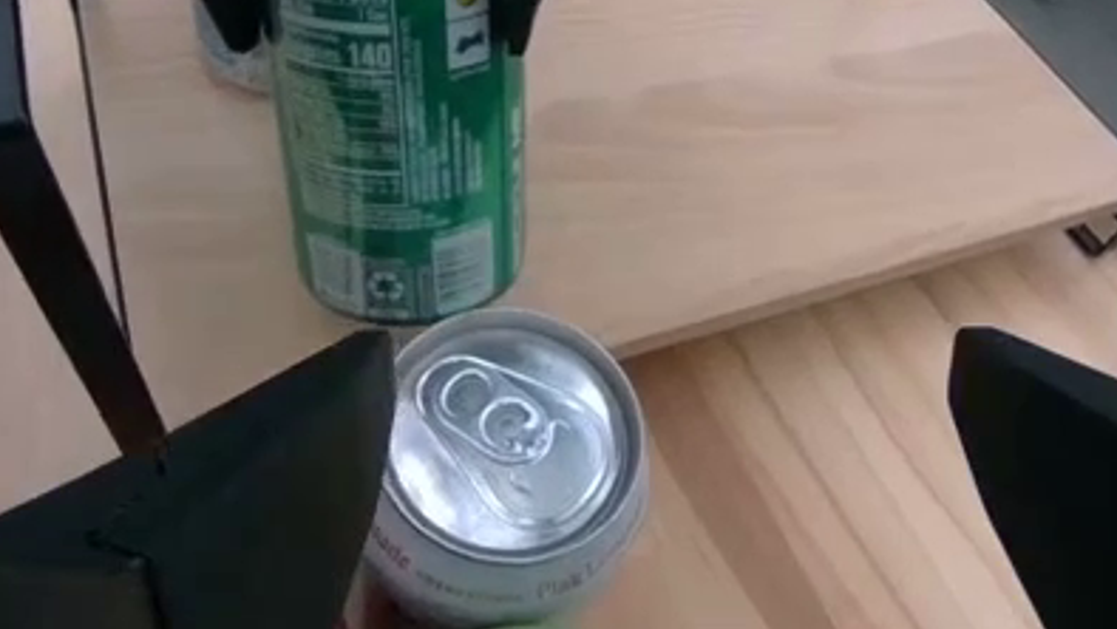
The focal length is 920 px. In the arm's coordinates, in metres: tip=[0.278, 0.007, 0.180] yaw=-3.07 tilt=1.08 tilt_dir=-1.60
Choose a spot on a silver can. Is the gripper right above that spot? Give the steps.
Silver can: at (511, 505)
Spot straight below the gripper: (565, 601)
Error right in the picture ≈ -0.012 m
Error up in the picture ≈ 0.016 m
Picture right, in the arm's axes = (cos(yaw), sin(yaw)) = (cos(-3.07), sin(-3.07)) = (-0.997, -0.072)
Picture up, in the arm's axes = (-sin(yaw), cos(yaw)) = (0.072, -0.997)
Move = error right × picture right + error up × picture up = -0.012 × (-0.997, -0.072) + 0.016 × (0.072, -0.997) = (0.013, -0.015) m
Target = tip + move = (0.278, 0.007) + (0.013, -0.015) = (0.291, -0.008) m
Length of the move = √(0.013² + (-0.015)²) = 0.01985 m
Lined up (within 0.02 m)? 0.01985 < 0.02, so yes
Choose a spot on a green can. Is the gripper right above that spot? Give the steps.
Green can: at (398, 80)
Spot straight below the gripper: (565, 601)
Error right in the picture ≈ -0.048 m
Error up in the picture ≈ 0.104 m
Picture right, in the arm's axes = (cos(yaw), sin(yaw)) = (cos(-3.07), sin(-3.07)) = (-0.997, -0.072)
Picture up, in the arm's axes = (-sin(yaw), cos(yaw)) = (0.072, -0.997)
Move = error right × picture right + error up × picture up = -0.048 × (-0.997, -0.072) + 0.104 × (0.072, -0.997) = (0.055, -0.100) m
Target = tip + move = (0.278, 0.007) + (0.055, -0.100) = (0.333, -0.093) m
Length of the move = √(0.055² + (-0.100)²) = 0.114 m
Lined up (within 0.02 m)? 0.114 ≥ 0.02, so no
